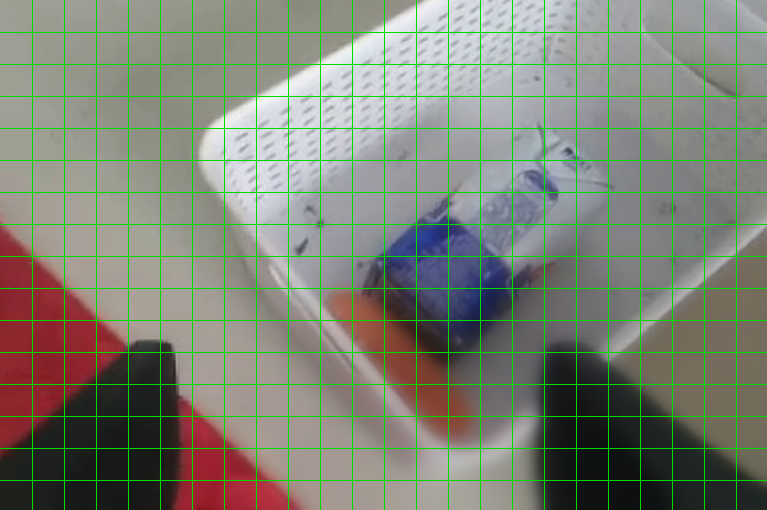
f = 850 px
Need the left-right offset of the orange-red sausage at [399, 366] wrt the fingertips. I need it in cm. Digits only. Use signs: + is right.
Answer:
1.7
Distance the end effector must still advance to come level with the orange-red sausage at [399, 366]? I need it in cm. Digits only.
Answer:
17.2
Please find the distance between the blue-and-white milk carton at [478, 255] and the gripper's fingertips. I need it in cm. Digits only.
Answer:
20.3
